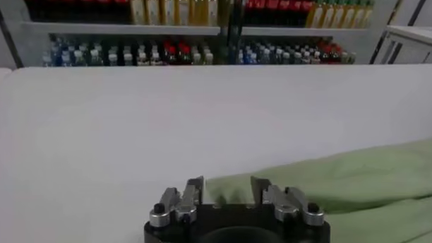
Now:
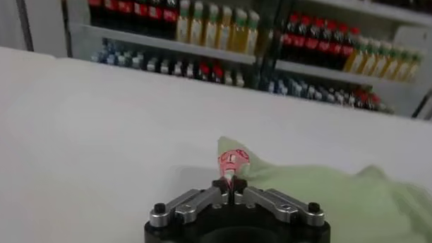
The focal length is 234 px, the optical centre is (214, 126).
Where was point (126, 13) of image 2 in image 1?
[70, 1]
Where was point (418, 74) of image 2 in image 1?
[373, 18]
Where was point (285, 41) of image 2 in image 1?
[247, 5]
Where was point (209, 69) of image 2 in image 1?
[174, 48]
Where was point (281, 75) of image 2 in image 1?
[247, 41]
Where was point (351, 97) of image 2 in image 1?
[316, 50]
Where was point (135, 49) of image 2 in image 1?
[90, 40]
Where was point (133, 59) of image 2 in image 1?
[91, 52]
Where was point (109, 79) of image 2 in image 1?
[84, 84]
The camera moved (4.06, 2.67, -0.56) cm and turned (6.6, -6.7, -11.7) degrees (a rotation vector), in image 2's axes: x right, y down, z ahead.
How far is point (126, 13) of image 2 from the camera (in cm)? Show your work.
Same point in image 1: (70, 1)
Lens distortion: small
With the camera's turn undone = (70, 1) rotated by (-6.6, 6.7, 11.7) degrees = (134, 19)
Parallax in x = 134 - 126 = 8 px, too small to triangulate
Depth by eye ≈ 114.7 cm
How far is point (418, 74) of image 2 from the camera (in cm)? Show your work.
Same point in image 1: (373, 18)
Lens distortion: small
With the camera's turn undone = (373, 18) rotated by (-6.6, 6.7, 11.7) degrees = (427, 79)
Parallax in x = 427 - 418 = 9 px, too small to triangulate
Depth by eye ≈ 137.5 cm
